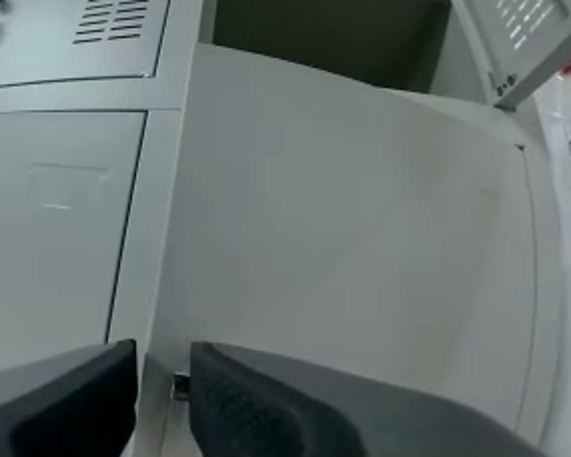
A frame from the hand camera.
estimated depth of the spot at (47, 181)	16.5 cm
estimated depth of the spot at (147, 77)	19.2 cm
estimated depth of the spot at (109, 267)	16.6 cm
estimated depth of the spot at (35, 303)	15.2 cm
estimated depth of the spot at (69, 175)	16.9 cm
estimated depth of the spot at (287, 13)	34.7 cm
